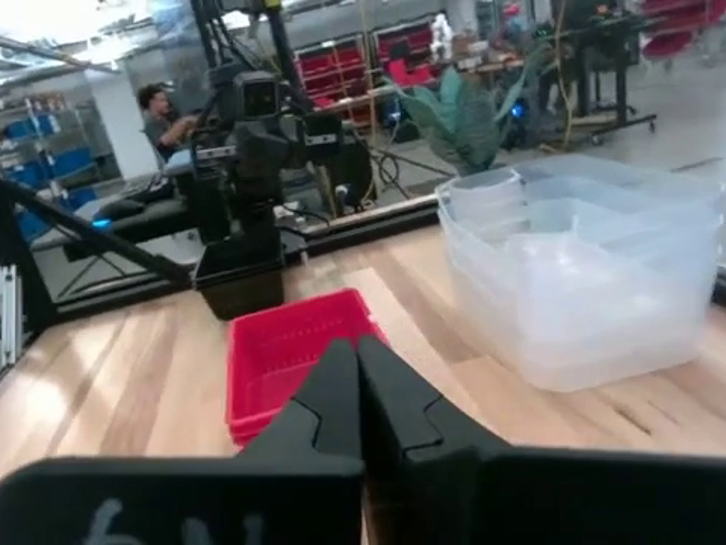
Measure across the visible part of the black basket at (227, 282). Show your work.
Real size ≈ 10.6 cm
Opposite edges: (197, 288), (282, 265)
Apparent size = √((282 − 197)² + (288 − 265)²) = 88 px
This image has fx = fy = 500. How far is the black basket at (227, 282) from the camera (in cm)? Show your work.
Depth = focal length × real size ÷ apparent size = 500 × 10.6 ÷ 88 = 60.2 cm
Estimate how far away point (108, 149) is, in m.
4.03
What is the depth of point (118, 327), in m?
0.70
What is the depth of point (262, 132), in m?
0.55
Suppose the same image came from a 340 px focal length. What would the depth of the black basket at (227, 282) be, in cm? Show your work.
Depth = focal length × real size ÷ apparent size = 340 × 10.6 ÷ 88 = 41.0 cm
